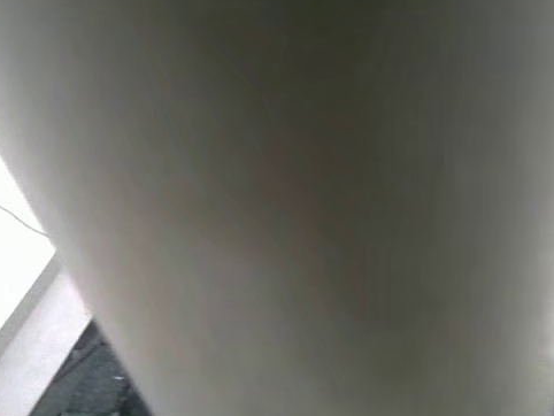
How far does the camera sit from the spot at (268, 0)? 1.5 inches
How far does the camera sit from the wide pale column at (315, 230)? 1.8 inches
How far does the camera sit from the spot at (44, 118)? 1.9 inches
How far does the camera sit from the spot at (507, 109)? 1.7 inches
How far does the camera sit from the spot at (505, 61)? 1.6 inches
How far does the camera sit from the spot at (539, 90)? 1.7 inches
